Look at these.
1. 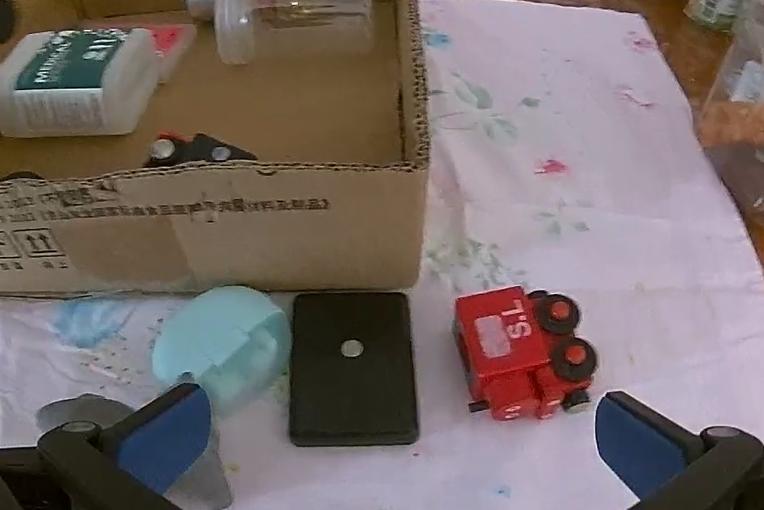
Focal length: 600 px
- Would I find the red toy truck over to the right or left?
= right
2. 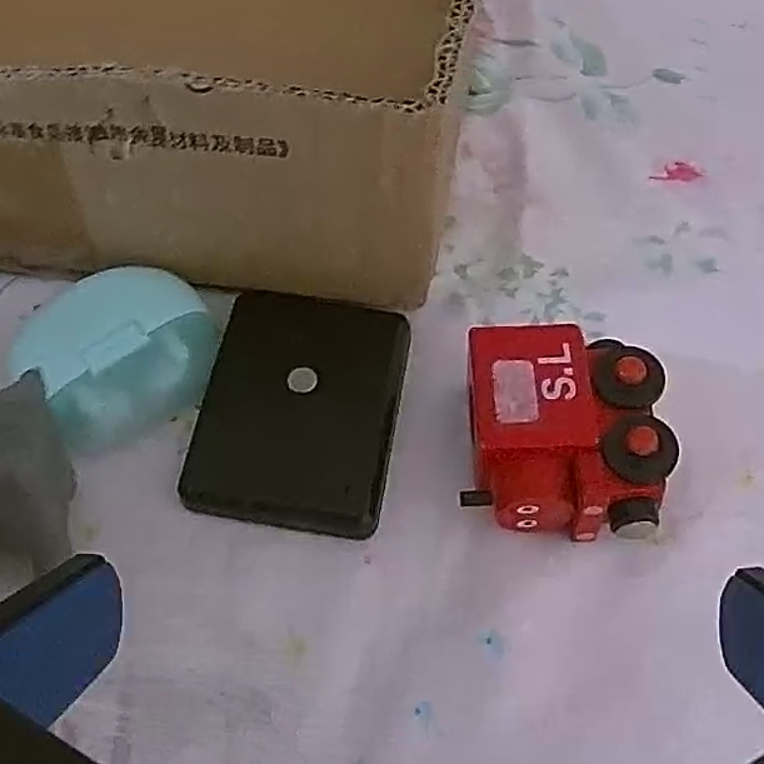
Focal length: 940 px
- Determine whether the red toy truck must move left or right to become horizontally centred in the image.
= left
